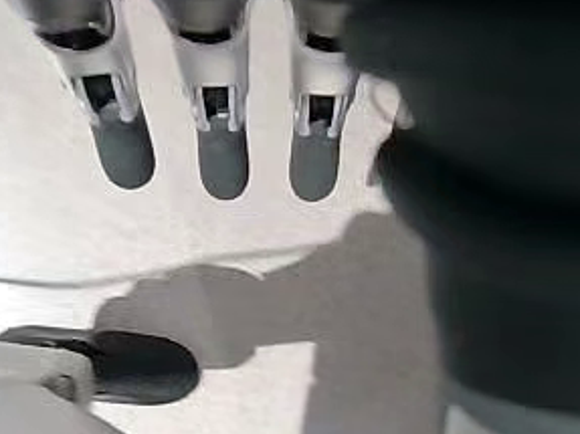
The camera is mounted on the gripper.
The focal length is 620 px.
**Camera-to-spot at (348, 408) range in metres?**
About 0.666 m.

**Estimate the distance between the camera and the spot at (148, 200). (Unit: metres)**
About 0.654 m.

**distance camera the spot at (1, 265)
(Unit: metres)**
About 0.604 m.

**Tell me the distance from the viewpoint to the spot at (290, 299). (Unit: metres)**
About 0.671 m.

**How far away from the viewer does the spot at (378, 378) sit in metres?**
About 0.678 m.

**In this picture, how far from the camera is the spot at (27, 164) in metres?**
About 0.628 m.

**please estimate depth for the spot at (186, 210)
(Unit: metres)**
About 0.662 m.

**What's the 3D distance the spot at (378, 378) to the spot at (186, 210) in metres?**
About 0.278 m.

